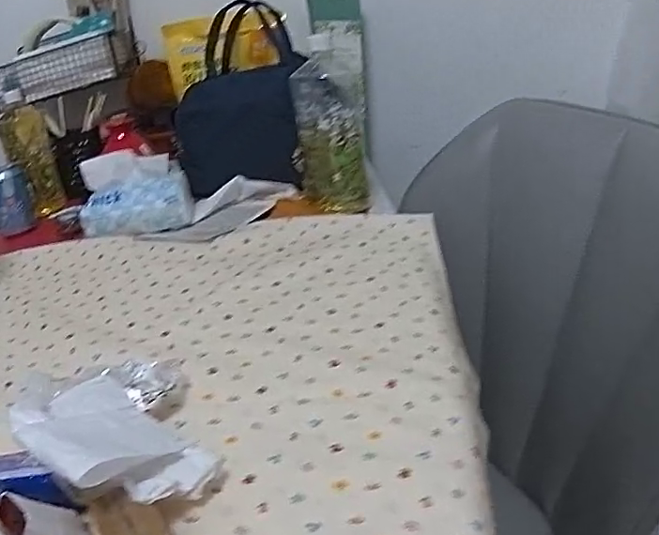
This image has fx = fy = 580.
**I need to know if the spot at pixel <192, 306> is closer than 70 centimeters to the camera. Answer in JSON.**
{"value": true}

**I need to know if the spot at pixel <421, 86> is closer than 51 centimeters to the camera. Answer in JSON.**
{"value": false}

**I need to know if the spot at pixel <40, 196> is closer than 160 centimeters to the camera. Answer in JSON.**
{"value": true}

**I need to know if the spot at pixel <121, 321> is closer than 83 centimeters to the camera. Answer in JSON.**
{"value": true}

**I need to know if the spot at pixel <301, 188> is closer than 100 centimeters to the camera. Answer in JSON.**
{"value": true}

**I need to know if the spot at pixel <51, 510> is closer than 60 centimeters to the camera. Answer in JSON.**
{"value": true}

